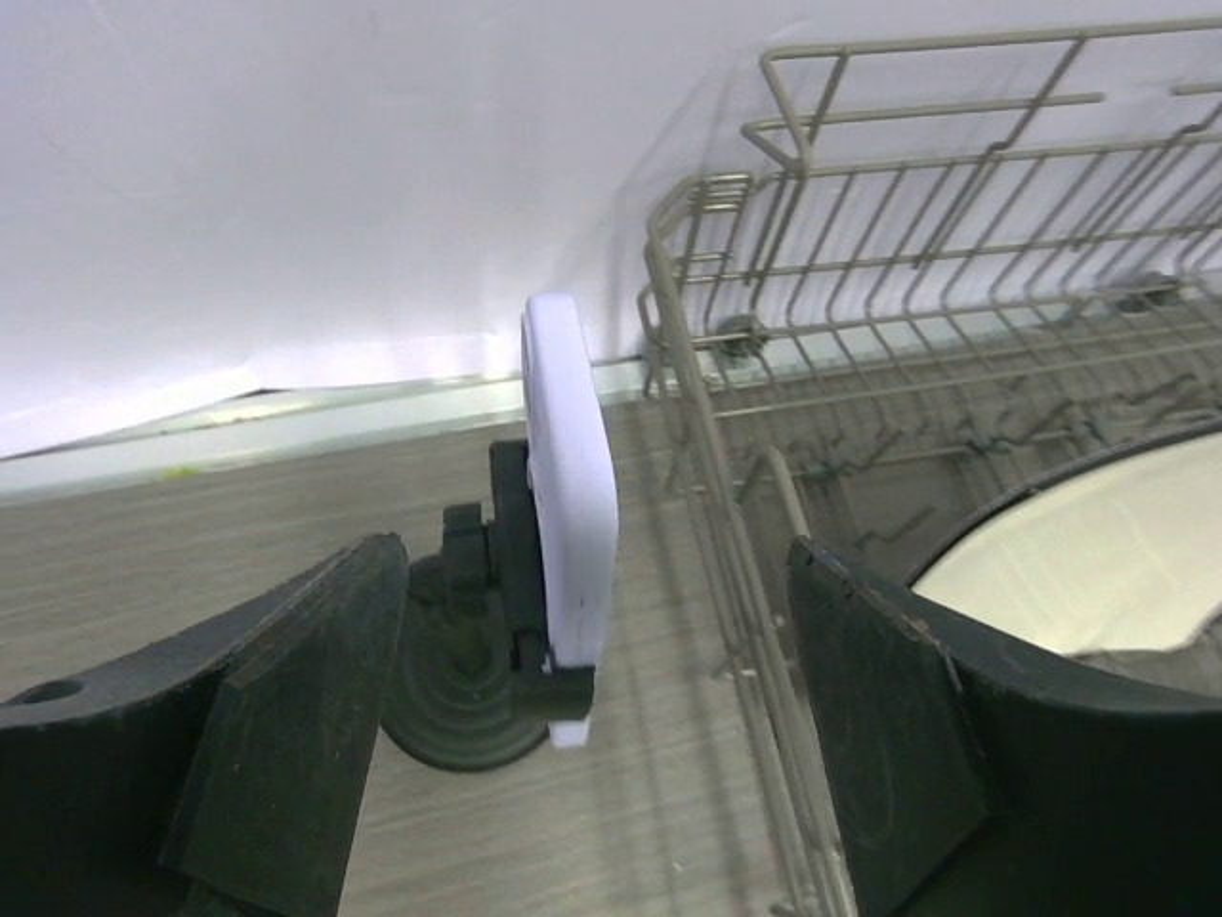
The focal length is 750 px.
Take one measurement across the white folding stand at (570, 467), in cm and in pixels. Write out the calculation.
True size: about 9.7 cm
Edge pixels: (549, 294), (595, 665)
Size in the image = sqrt((595 - 549)^2 + (665 - 294)^2) = 374 px
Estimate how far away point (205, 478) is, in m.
0.44
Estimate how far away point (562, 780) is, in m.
0.39
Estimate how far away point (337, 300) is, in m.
0.40
